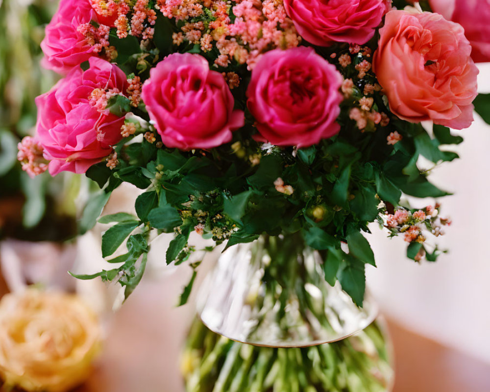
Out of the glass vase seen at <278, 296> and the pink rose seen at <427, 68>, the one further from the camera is the glass vase.
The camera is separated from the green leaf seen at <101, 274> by 46cm.
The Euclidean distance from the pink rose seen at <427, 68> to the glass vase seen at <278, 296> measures 22cm.
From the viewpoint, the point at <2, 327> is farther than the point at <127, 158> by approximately 22cm.
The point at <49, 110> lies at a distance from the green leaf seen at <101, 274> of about 12cm.
